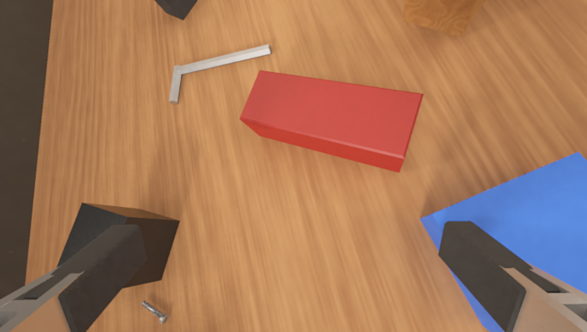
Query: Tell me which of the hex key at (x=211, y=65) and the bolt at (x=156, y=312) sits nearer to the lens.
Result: The bolt.
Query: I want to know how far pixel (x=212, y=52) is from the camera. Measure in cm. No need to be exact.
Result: About 20 cm.
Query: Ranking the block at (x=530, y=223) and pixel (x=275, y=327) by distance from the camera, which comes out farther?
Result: Pixel (x=275, y=327).
